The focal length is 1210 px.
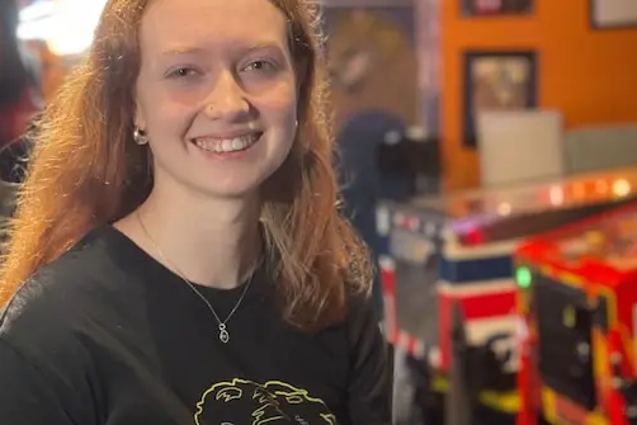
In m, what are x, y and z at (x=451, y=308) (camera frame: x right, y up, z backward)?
(0.34, -0.25, -3.12)

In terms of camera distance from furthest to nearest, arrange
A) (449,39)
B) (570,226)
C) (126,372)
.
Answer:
(449,39)
(570,226)
(126,372)

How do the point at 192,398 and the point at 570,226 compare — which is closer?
the point at 192,398

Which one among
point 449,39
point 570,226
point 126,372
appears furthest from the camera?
point 449,39

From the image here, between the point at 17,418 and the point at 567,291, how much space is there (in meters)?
1.71

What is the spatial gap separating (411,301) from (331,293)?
2.04 metres

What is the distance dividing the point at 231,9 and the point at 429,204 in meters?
2.23

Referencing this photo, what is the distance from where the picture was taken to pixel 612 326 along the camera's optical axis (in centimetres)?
248

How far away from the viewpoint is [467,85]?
4046mm

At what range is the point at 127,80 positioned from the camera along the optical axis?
131 cm

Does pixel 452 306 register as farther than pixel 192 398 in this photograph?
Yes

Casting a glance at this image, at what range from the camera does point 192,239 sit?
132 cm

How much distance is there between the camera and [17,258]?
1.39m

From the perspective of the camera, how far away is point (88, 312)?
4.05 feet

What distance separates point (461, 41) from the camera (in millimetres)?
4028

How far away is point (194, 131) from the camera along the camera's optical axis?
126cm

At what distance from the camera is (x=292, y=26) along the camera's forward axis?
1355 millimetres

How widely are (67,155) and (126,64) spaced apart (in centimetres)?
14

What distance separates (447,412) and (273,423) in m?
1.96

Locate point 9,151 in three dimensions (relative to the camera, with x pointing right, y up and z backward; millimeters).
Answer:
(-557, 109, -2199)

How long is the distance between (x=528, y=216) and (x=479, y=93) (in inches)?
36.6

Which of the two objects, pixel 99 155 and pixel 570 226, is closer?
pixel 99 155

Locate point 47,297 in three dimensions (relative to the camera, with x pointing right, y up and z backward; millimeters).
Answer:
(-274, -86, -1226)
